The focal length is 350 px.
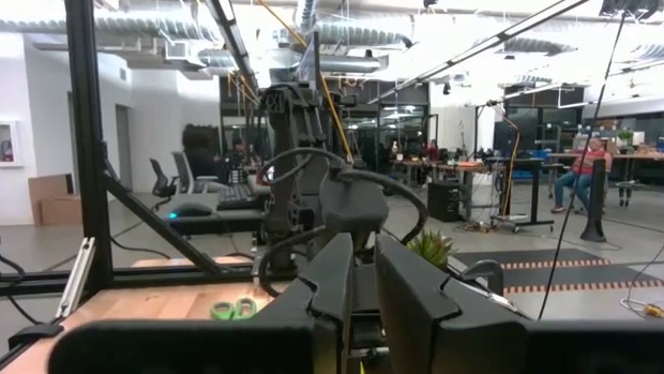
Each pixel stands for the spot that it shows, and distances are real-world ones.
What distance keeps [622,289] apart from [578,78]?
4037mm

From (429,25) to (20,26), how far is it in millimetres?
4781

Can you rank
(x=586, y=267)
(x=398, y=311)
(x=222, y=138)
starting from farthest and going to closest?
(x=222, y=138)
(x=586, y=267)
(x=398, y=311)

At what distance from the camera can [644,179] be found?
5.154 m

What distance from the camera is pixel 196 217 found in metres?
1.124

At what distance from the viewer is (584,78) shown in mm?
5376

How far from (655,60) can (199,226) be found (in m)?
6.713

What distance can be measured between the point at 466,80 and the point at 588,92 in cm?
197.3

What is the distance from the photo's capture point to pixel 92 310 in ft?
1.986

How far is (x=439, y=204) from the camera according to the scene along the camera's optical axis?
480.2 cm

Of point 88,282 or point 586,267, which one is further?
point 586,267

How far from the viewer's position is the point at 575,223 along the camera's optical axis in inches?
173.09

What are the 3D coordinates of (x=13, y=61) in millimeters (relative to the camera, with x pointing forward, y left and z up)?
(4073, 3755, 1478)

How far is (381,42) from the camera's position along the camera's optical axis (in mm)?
4576

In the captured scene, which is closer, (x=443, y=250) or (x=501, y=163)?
(x=443, y=250)

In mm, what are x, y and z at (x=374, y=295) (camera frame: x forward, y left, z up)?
(282, -35, -88)

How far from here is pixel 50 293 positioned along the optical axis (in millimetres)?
659

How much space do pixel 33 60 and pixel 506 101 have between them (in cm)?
657.4

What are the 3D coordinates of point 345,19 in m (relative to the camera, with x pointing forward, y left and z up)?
(4.284, -0.168, 2.075)

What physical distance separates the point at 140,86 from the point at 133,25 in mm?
1514

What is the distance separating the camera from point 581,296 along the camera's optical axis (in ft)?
8.377

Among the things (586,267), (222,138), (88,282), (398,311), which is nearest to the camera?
(398,311)

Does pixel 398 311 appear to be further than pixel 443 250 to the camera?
No
